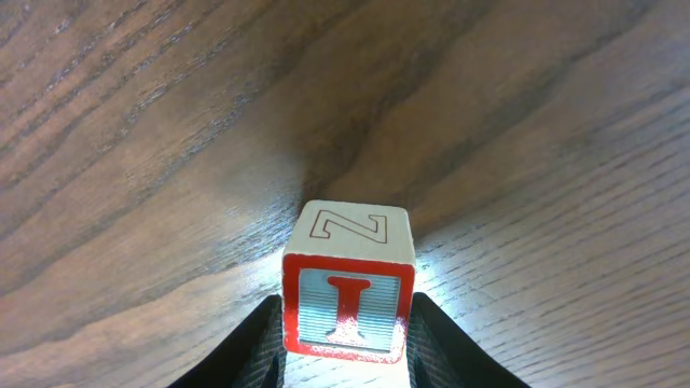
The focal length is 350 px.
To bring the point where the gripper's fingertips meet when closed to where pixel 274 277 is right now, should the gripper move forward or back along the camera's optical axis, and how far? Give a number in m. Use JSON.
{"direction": "forward", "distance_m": 0.021}

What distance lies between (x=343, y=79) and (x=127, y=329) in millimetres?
121

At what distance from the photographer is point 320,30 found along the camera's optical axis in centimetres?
8.7

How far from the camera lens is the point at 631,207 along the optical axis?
96 millimetres

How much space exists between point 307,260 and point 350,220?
0.063ft

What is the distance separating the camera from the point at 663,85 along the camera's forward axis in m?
0.084

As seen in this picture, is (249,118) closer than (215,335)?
Yes

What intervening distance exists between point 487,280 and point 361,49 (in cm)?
7.8

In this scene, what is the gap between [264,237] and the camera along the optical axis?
0.362 feet

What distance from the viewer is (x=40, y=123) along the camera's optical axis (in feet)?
0.341

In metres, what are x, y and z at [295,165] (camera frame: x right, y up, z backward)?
(-0.013, 0.008, -0.101)

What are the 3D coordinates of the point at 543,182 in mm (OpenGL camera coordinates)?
(56, 3, -96)

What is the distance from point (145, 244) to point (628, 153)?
0.145 metres

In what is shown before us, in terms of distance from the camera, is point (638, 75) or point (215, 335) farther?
point (215, 335)

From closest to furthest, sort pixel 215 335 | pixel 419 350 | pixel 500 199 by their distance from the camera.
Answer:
pixel 419 350 < pixel 500 199 < pixel 215 335

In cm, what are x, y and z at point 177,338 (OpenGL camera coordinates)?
(-6.2, -5.5, -13.0)

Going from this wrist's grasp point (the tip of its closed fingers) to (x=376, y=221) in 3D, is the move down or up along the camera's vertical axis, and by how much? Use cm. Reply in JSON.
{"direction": "up", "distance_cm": 2.7}

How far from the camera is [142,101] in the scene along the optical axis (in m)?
0.099

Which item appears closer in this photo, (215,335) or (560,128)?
(560,128)

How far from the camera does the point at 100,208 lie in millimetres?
113

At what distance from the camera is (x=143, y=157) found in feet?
0.344

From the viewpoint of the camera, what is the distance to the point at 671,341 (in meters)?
0.110

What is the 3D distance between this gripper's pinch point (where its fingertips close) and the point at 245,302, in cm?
4.2

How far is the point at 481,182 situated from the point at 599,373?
0.082 m

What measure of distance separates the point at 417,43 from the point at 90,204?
111 mm

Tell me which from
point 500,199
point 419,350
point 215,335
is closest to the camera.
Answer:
point 419,350

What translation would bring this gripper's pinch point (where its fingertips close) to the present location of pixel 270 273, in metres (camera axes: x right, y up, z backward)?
(-0.023, 0.008, -0.020)
